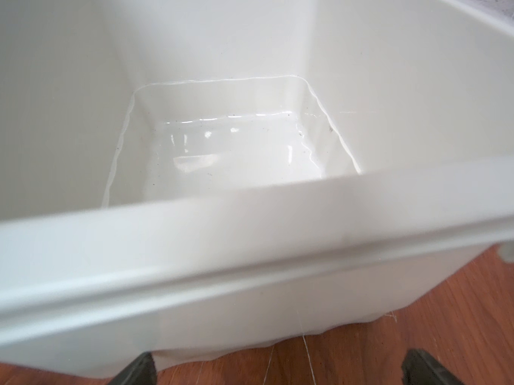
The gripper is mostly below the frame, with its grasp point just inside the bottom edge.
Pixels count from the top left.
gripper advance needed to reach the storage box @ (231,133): 22.7 centimeters.
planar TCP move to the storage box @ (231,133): Left 6.2 centimeters / up 4.6 centimeters.
